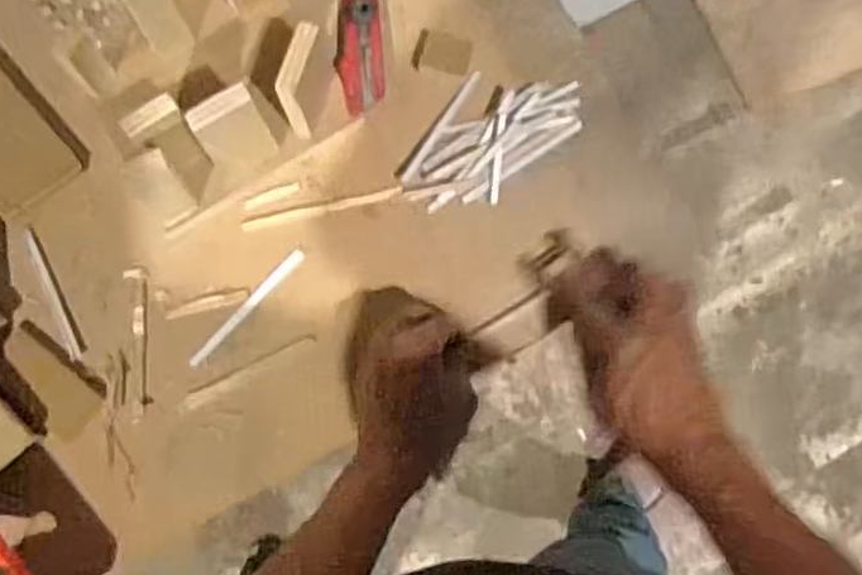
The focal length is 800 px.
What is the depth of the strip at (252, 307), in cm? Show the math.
Opposite edges: (188, 366), (303, 252)
Physical size ≈ 12.2 cm
Apparent size = √((303 - 188)² + (366 - 252)²) = 162 px
Depth = focal length · physical size / apparent size = 800 · 12.2 / 162 = 60.2 cm
